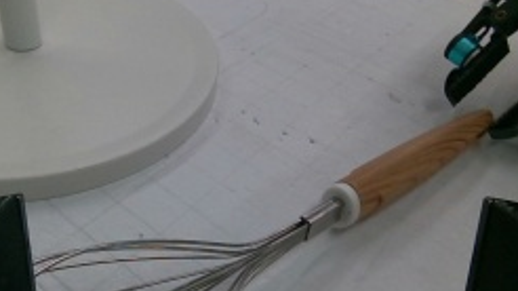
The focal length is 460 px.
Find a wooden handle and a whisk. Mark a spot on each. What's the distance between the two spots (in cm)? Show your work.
Wooden handle: at (401, 169), depth ≈ 19.9 cm
Whisk: at (230, 264), depth ≈ 16.8 cm
Offset in the image plane ≈ 8.4 cm
Depth offset = 19.9 - 16.8 = 3.1 cm
Total distance = sqrt(offset in the image plane^2 + depth offset^2) = sqrt(8.4^2 + 3.1^2) = 9.0 cm
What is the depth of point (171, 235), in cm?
17.9
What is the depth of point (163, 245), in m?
0.17
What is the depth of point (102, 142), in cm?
19.6
